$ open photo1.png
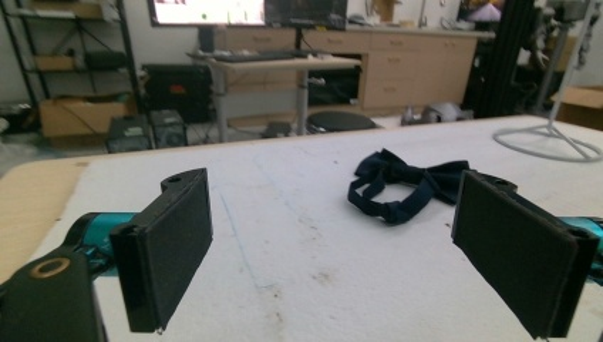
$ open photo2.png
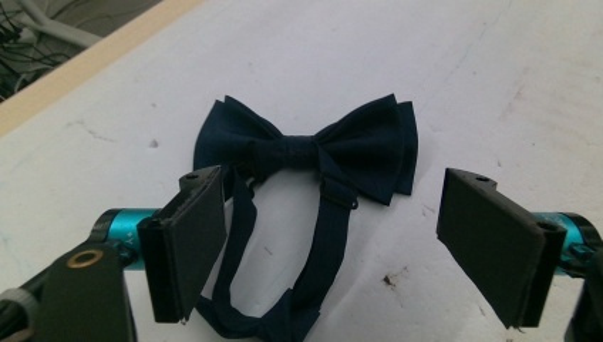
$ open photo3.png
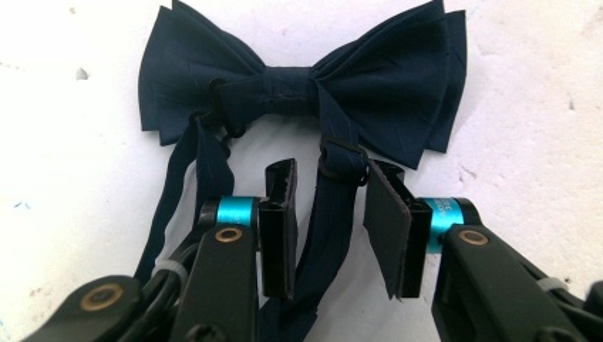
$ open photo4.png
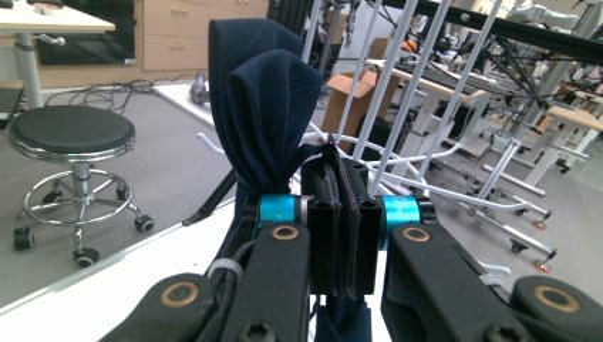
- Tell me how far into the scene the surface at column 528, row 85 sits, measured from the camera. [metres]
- 1.5 meters
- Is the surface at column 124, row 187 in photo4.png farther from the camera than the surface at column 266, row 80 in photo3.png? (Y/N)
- Y
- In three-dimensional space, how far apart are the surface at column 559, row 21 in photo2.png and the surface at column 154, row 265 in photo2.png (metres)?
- 0.3 meters
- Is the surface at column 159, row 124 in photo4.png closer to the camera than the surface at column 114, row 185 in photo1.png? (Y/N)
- N
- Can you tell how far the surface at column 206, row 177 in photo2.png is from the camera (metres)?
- 0.1 meters
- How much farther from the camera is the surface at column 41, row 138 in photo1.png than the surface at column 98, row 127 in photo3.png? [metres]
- 2.1 meters
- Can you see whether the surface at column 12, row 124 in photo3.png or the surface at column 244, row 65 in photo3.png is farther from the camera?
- the surface at column 12, row 124 in photo3.png
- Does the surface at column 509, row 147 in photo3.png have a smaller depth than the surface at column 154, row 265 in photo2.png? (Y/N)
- N
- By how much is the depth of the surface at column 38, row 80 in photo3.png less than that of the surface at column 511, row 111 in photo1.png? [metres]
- 3.0 meters
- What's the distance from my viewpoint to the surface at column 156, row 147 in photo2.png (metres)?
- 0.2 meters
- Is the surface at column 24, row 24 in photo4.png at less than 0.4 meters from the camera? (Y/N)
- N
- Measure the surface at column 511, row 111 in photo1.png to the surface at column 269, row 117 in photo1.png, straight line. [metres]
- 2.5 meters
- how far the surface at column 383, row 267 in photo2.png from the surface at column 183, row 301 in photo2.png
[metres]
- 0.1 meters
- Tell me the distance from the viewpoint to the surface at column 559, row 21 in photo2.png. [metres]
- 0.2 meters
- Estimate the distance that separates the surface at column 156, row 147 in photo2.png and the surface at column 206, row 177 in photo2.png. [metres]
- 0.1 meters
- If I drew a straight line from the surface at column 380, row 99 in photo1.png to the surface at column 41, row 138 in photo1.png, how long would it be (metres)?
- 2.9 meters
